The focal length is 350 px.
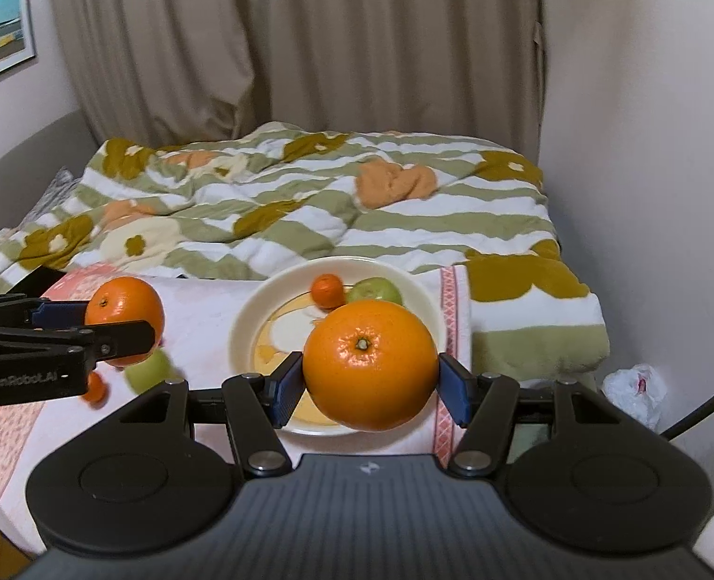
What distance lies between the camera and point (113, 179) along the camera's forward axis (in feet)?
3.327

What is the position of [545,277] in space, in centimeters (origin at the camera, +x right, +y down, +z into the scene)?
(28.1, -1.6, 47.3)

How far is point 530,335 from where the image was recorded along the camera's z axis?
1.444ft

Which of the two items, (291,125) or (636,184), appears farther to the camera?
(291,125)

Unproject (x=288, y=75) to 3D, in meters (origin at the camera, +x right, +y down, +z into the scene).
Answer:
(-0.280, -0.853, 1.199)

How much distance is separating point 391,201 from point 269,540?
0.865 metres

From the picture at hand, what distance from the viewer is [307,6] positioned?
3.273ft

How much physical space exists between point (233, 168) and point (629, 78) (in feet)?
3.840

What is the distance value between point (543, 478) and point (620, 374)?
686 mm

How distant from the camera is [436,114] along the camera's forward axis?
4.142 ft

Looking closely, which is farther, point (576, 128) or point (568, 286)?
point (576, 128)

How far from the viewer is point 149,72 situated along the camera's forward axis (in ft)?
3.626

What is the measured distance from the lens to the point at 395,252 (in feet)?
2.300

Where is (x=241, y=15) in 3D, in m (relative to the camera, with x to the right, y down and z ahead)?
(-0.448, -1.030, 0.970)

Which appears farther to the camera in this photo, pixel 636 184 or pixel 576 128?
pixel 576 128

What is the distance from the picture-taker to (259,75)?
3.897 feet

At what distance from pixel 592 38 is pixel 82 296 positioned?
123.1 centimetres

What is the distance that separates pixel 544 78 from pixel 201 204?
1.220m

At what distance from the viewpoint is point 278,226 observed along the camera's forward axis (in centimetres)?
72.9

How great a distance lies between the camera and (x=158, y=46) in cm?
102.7

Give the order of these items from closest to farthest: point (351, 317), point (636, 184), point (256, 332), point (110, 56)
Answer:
1. point (351, 317)
2. point (256, 332)
3. point (636, 184)
4. point (110, 56)

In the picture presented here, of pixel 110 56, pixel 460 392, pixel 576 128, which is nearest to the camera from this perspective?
pixel 460 392

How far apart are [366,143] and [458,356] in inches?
38.50
